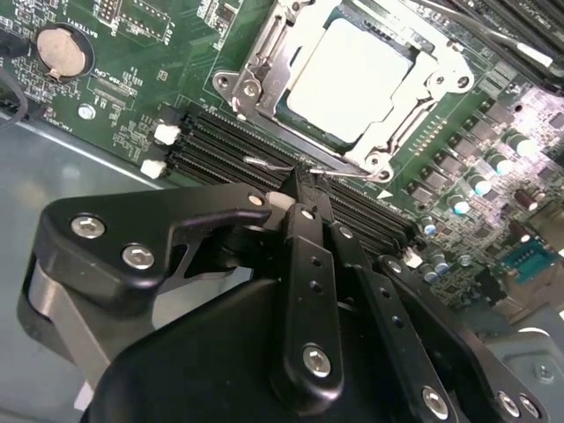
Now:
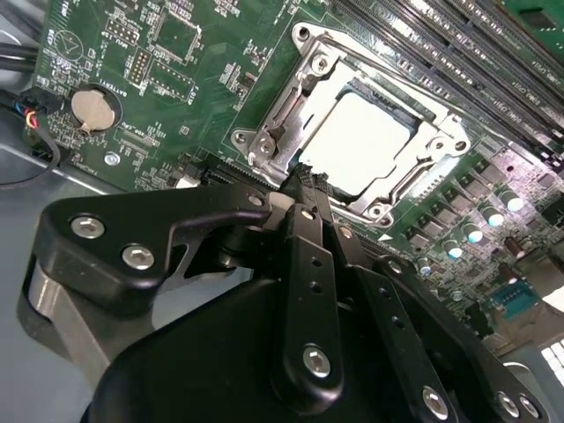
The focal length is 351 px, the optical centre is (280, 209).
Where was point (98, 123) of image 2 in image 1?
[68, 69]
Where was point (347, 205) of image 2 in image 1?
[342, 156]
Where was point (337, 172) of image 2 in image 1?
[331, 117]
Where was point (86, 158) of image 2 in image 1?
[59, 112]
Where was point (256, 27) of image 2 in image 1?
out of view
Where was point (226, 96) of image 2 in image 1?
[205, 33]
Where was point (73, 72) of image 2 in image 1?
[38, 10]
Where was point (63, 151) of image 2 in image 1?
[33, 103]
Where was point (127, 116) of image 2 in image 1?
[100, 61]
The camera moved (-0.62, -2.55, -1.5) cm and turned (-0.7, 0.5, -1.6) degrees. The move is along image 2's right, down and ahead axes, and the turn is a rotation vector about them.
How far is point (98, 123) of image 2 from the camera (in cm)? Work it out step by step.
Same point in image 1: (68, 69)
Lens distortion: small
With the camera's turn undone = (68, 69) rotated by (0.7, -0.5, 1.6) degrees = (67, 57)
Disparity in y = 57 − 123 = -66 px
Pixels from centre = 57 − 209 = -152 px
Depth = (focal length × move down − pixels from centre × move ahead) / disparity = (351 × (-2.55) − (-152) × (-1.5)) / (-66) = (-895.05 − 228) / (-66) = -1123.05 / (-66) = 17.0 cm
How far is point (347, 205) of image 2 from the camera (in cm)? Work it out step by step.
Same point in image 1: (342, 156)
Lens distortion: small
With the camera's turn undone = (342, 156) rotated by (0.7, -0.5, 1.6) degrees = (340, 153)
Disparity in y = 153 − 205 = -52 px
Pixels from centre = 153 − 209 = -56 px
Depth = (focal length × move down − pixels from centre × move ahead) / disparity = (351 × (-2.55) − (-56) × (-1.5)) / (-52) = (-895.05 − 84) / (-52) = -979.05 / (-52) = 18.8 cm
